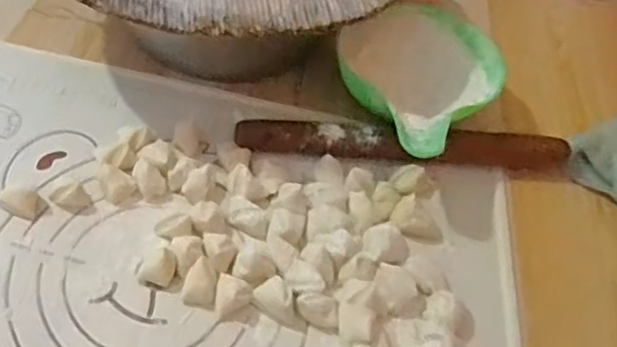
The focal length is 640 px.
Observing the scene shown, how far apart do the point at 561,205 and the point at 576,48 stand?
22.5 centimetres

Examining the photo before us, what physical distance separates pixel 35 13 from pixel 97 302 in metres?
0.340

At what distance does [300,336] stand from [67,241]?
183mm

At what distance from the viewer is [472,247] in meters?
0.545

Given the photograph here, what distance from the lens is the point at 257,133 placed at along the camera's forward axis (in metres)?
0.541

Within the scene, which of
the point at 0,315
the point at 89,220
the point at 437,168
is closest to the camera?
the point at 0,315

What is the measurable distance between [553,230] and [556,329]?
86 mm

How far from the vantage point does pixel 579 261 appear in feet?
1.830

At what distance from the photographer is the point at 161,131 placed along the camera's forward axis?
55.1 cm

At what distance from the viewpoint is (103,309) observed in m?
0.437

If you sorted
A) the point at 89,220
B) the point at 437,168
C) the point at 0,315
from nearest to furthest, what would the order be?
the point at 0,315 → the point at 89,220 → the point at 437,168

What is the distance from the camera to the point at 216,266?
1.541 ft

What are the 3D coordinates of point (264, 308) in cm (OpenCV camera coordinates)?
(-3.4, 9.3, 45.9)

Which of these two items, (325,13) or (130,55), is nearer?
(325,13)

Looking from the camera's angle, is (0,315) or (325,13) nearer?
(0,315)

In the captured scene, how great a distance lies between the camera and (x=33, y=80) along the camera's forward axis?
1.814ft

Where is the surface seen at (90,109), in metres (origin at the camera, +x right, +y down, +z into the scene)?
(-0.198, -0.058, 0.547)

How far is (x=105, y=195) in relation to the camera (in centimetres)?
48.6

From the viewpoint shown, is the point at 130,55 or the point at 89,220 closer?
the point at 89,220

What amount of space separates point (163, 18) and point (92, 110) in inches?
5.65

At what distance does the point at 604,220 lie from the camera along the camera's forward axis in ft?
1.913

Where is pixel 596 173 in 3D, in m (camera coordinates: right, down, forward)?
(0.238, -0.004, 0.599)

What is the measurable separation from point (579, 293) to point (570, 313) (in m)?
0.020
